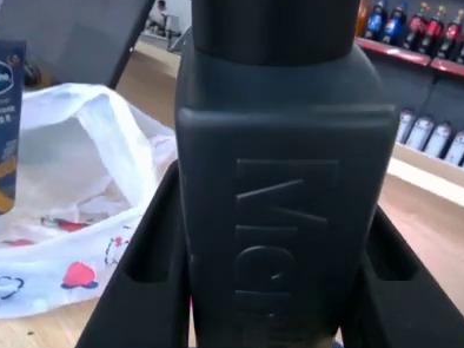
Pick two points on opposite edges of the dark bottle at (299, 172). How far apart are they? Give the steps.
Actual size ≈ 3.2 cm
Opposite edges: (180, 172), (384, 172)
Size in the image = 384 - 180 = 204 px
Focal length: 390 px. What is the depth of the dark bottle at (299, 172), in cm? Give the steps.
Depth = focal length × actual size / size in the image = 390 × 3.2 / 204 = 6.1 cm
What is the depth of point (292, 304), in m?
0.08
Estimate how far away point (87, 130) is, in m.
0.47
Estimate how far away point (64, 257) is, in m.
0.33
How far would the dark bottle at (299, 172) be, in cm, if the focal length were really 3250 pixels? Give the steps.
Depth = focal length × actual size / size in the image = 3250 × 3.2 / 204 = 51.0 cm
